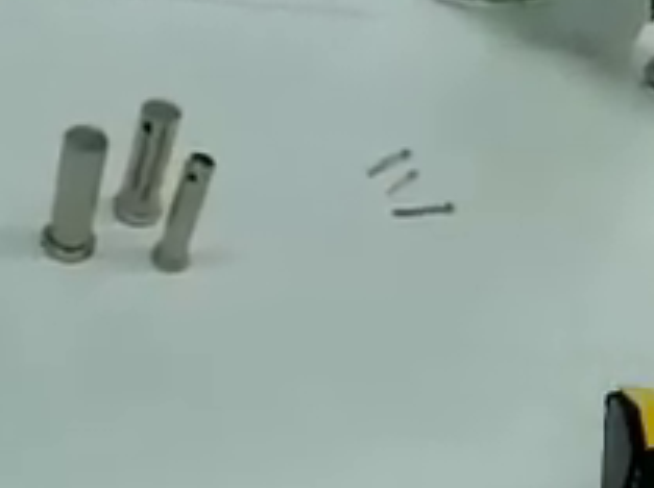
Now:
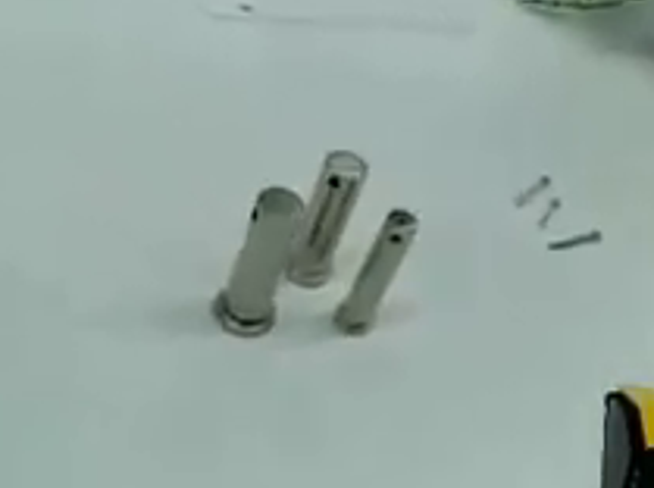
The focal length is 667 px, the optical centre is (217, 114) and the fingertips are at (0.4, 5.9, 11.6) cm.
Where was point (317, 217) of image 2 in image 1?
[137, 160]
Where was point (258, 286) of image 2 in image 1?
[75, 216]
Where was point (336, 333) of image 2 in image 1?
[150, 268]
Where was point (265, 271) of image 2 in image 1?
[81, 203]
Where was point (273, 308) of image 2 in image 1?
[92, 239]
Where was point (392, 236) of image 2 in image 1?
[190, 175]
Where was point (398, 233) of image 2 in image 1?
[195, 172]
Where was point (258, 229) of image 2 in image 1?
[69, 164]
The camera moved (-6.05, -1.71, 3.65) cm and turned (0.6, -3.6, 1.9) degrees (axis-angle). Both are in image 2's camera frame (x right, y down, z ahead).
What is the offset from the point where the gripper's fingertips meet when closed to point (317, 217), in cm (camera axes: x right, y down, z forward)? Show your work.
Same point in image 1: (137, 160)
Lens distortion: small
Corrected for the turn = (137, 160) rotated by (-0.6, 3.6, -1.9) degrees = (181, 169)
Disparity in x = 181 - 317 = -136 px
Pixels from centre = 181 - 217 = -36 px
Depth = (focal length * move right - pixels from centre * move ahead) / disparity = (667 * (-6.05) - (-36) * 3.65) / (-136) = (-4035.35 - (-131.4)) / (-136) = -3903.95 / (-136) = 28.7 cm
Right of the camera = (x - centre x) * depth / focal length = (317 - 217) * 28.7 / 667 = 4.3 cm
Down from the camera = (y - centre y) * depth / focal length = (217 - 114) * 28.7 / 667 = 4.4 cm
From the fingertips = (right, down, depth) - fingertips = (4.3, 4.4, 28.7) - (0.4, 5.9, 11.6) = (3.9, -1.5, 17.1) cm
Is that point where the fingertips would close? no
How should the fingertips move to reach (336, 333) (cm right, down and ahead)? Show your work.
Same point in image 1: (150, 268)
Lens distortion: small
Corrected for the turn = (150, 268) rotated by (-0.6, 3.6, -1.9) degrees = (197, 276)
Disparity in x = 197 - 336 = -139 px
Pixels from centre = 197 - 217 = -20 px
Depth = (focal length * move right - pixels from centre * move ahead) / disparity = (667 * (-6.05) - (-20) * 3.65) / (-139) = (-4035.35 - (-73)) / (-139) = -3962.35 / (-139) = 28.5 cm
Right of the camera: about 5.4 cm
Down from the camera: about 9.9 cm
From the fingertips = (right, down, depth) - fingertips = (5.4, 9.9, 28.5) - (0.4, 5.9, 11.6) = (5.0, 4.0, 16.9) cm
Is that point where the fingertips would close? no
